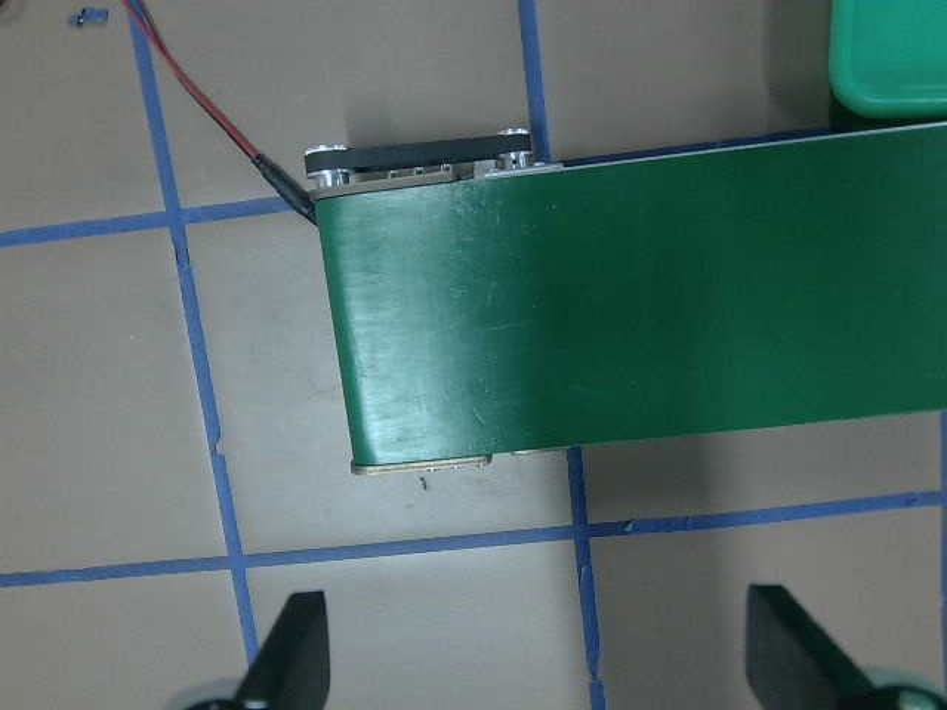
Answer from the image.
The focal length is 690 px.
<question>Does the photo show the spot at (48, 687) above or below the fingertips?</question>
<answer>In the photo, the spot at (48, 687) is below the fingertips.</answer>
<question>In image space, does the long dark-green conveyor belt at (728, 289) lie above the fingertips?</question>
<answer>Yes.</answer>
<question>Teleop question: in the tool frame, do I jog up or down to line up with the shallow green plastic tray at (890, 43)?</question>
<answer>You'd move up.</answer>
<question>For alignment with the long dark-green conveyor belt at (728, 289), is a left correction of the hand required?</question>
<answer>no</answer>
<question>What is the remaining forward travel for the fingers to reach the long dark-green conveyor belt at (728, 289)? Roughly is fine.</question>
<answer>21 cm or so.</answer>
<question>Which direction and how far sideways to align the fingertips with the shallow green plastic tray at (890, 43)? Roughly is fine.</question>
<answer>23 cm right.</answer>
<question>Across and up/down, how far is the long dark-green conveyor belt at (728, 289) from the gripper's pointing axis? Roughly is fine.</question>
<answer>It's 12 cm right and 7 cm up.</answer>
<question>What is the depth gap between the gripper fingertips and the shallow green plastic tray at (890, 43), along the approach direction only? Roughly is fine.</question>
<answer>27 cm.</answer>
